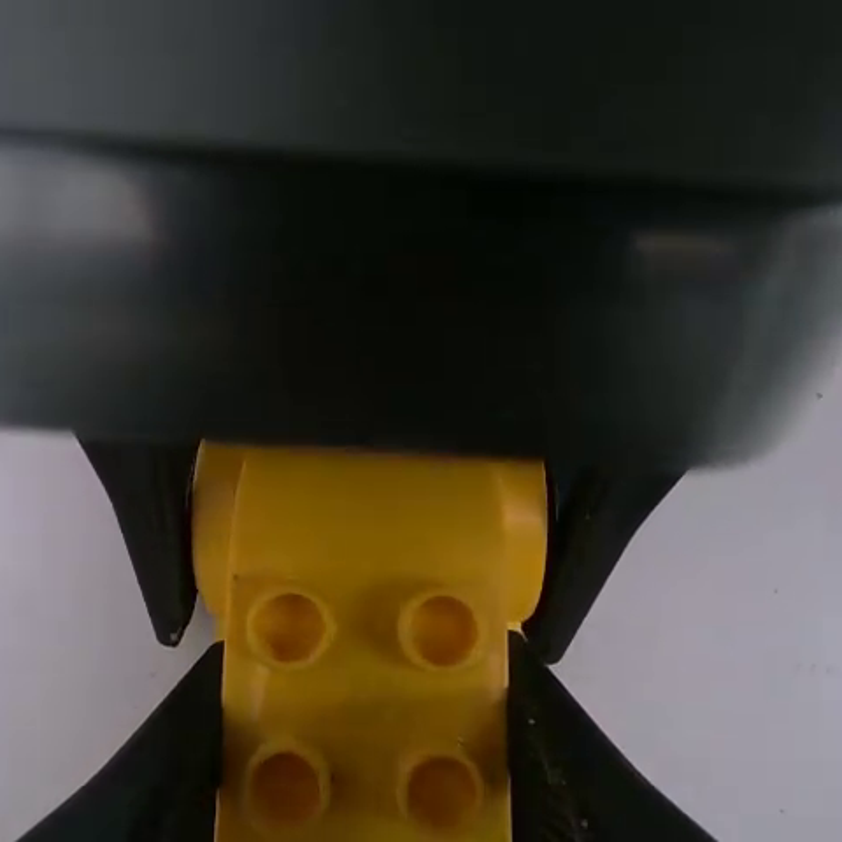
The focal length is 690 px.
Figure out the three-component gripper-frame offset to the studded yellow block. Right: 0.0 cm, up: 2.3 cm and back: 0.7 cm.
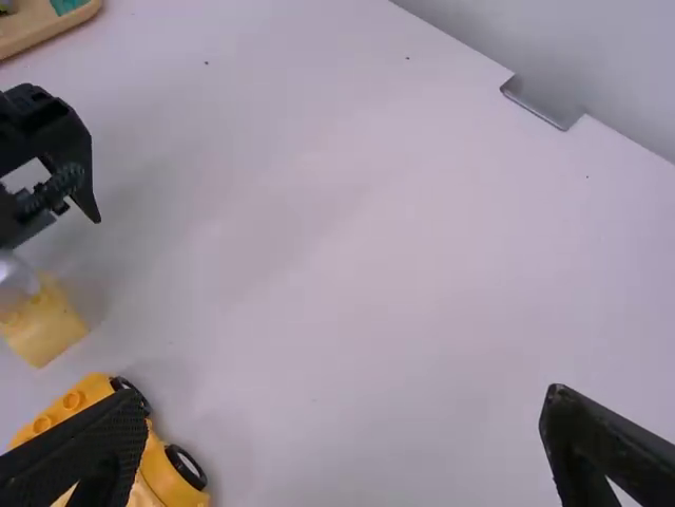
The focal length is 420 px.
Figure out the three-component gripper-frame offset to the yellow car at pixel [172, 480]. Left: 7.6 cm, down: 9.7 cm and forward: 5.2 cm.
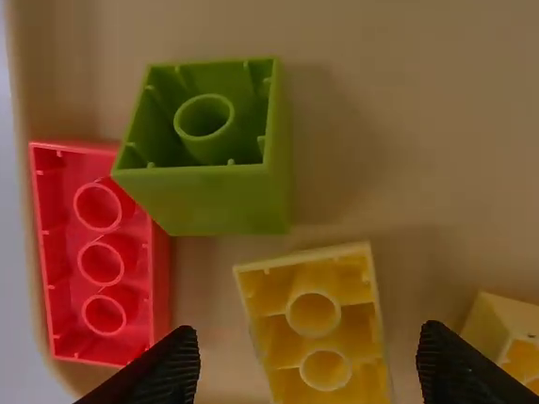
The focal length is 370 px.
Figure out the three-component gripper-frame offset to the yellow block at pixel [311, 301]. Right: 0.0 cm, up: 1.1 cm and forward: 0.4 cm.
